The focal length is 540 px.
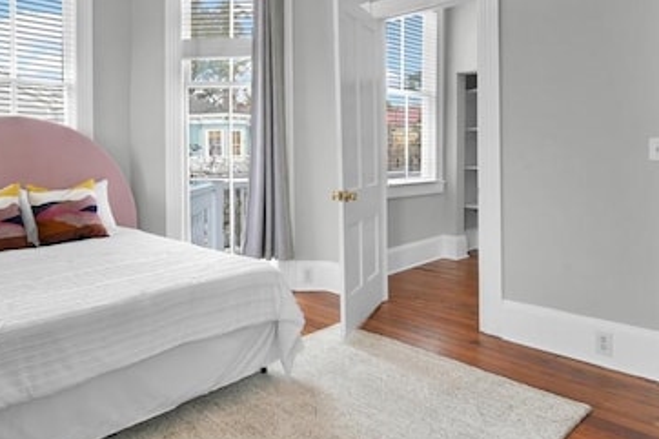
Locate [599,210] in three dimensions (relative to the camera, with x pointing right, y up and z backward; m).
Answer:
(1.43, 0.06, -2.90)

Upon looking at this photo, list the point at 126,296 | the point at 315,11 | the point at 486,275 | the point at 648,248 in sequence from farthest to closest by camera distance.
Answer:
the point at 315,11 → the point at 486,275 → the point at 648,248 → the point at 126,296

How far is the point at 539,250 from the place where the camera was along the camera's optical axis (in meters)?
3.17

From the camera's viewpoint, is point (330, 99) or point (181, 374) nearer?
point (181, 374)

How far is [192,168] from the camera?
14.7 feet

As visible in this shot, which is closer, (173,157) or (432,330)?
(432,330)

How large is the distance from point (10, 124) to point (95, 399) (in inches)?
92.1

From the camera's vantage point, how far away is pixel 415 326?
141 inches

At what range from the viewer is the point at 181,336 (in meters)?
2.36

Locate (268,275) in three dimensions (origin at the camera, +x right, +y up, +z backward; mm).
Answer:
(-298, -264, -2690)

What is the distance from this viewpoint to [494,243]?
333 cm

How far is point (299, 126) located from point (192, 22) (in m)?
1.24

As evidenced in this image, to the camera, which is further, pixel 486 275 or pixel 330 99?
pixel 330 99

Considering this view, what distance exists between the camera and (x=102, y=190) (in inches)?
151

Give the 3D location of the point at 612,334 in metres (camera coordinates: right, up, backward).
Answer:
(1.47, -0.58, -2.92)

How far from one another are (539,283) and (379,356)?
1011 millimetres

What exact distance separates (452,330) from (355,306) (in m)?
0.62

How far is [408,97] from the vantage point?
5.33 metres

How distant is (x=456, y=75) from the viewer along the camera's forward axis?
5.51 m

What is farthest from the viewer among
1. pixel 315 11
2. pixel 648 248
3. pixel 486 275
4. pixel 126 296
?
pixel 315 11

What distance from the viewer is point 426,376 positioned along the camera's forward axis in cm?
285

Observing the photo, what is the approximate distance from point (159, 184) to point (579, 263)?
3.14 metres

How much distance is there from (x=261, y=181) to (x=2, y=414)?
259 cm
